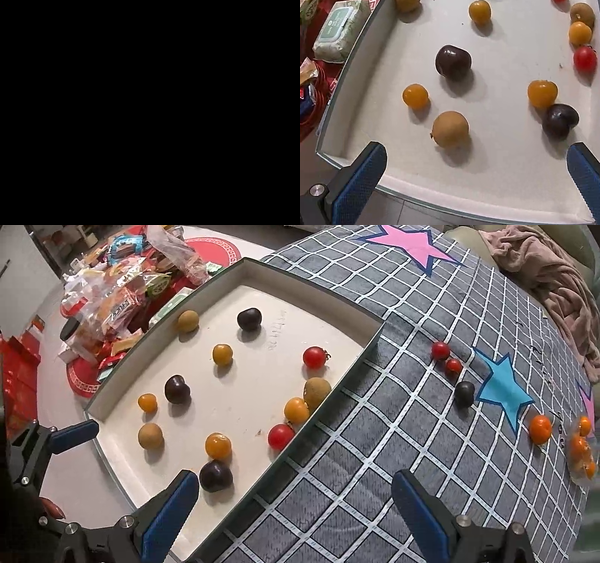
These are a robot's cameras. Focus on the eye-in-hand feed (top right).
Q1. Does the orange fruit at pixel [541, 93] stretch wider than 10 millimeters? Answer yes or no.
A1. yes

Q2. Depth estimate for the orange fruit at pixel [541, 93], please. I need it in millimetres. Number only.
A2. 156

